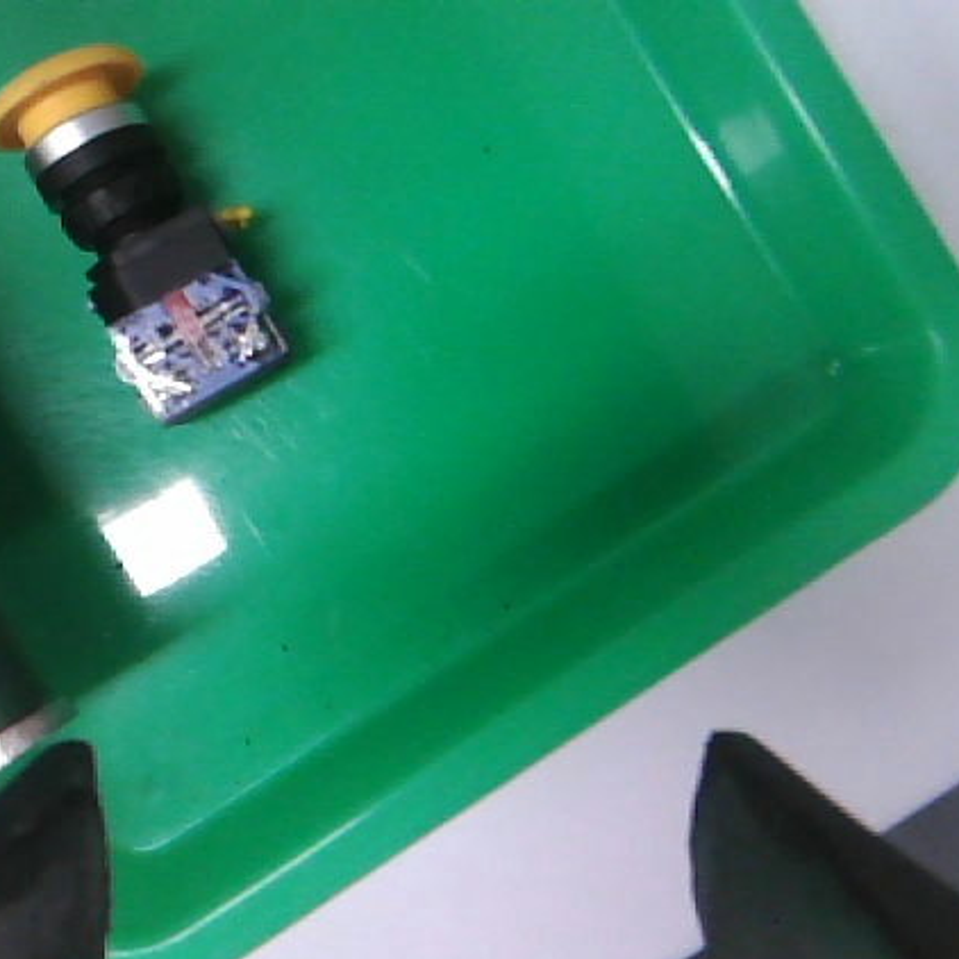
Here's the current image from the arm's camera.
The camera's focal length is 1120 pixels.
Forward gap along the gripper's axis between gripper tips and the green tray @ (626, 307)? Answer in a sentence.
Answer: The along-axis distance from the fingertips to the green tray @ (626, 307) works out to 7.2 in.
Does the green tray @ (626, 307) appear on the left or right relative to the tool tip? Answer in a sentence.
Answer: Horizontally, the green tray @ (626, 307) is offset from the gripper to the right.
